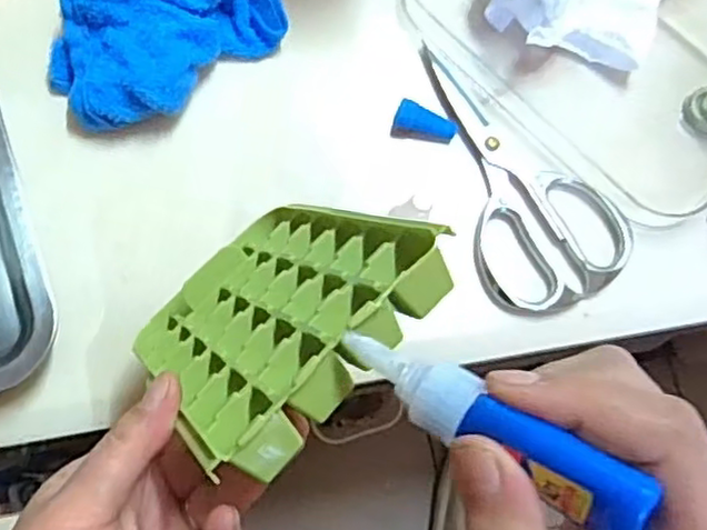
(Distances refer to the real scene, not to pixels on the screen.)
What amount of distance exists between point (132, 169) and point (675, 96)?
34.9 centimetres

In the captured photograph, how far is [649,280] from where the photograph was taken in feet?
1.494

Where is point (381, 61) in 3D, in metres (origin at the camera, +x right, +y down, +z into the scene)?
(0.018, -0.132, 0.483)

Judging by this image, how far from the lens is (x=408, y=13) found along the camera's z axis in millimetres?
490

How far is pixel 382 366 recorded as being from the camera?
229 millimetres

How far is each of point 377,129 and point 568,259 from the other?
141 millimetres

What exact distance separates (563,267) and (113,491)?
29.6cm

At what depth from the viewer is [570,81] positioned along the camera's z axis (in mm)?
498

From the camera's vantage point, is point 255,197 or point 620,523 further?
point 255,197

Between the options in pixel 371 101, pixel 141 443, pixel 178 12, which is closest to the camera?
pixel 141 443

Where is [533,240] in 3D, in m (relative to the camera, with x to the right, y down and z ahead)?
(0.107, -0.015, 0.456)

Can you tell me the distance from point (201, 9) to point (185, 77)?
44 mm

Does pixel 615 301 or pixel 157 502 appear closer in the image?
pixel 157 502

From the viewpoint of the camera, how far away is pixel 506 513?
7.92 inches

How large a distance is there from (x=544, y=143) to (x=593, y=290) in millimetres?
95

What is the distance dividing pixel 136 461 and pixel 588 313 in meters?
0.288

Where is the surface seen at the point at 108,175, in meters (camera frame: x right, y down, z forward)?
(-0.148, -0.054, 0.437)

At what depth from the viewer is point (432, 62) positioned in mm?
483

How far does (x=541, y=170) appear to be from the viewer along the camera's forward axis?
1.530 ft

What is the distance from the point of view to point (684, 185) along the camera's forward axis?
479 millimetres

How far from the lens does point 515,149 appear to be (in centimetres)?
46.9

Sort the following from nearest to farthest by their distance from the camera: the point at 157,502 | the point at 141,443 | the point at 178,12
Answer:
the point at 141,443, the point at 157,502, the point at 178,12
